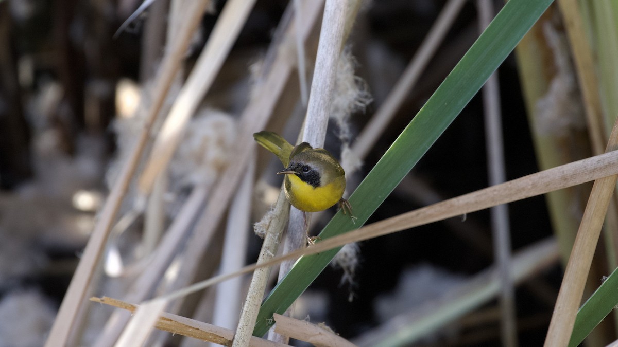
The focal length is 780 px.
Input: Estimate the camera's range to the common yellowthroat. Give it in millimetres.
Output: ~647 mm.
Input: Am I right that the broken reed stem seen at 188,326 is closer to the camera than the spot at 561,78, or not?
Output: Yes.
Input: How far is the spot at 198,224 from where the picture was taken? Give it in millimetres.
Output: ~820 mm.
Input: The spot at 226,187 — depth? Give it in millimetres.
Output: ~825 mm.
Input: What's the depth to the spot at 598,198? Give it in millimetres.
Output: ~565 mm.
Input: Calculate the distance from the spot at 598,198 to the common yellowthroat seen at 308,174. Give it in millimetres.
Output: ~227 mm.
